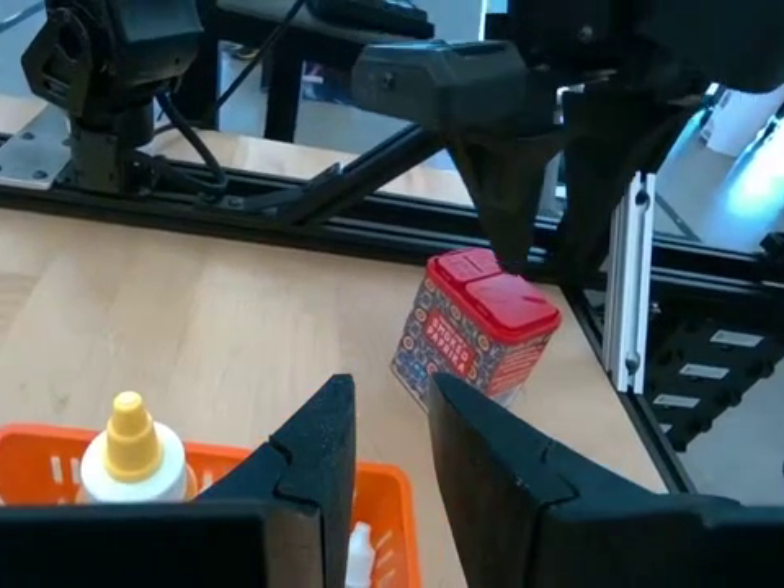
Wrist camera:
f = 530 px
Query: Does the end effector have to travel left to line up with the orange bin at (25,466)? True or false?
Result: true
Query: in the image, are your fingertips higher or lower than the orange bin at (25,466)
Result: higher
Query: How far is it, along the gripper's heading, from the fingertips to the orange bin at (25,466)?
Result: 6 centimeters
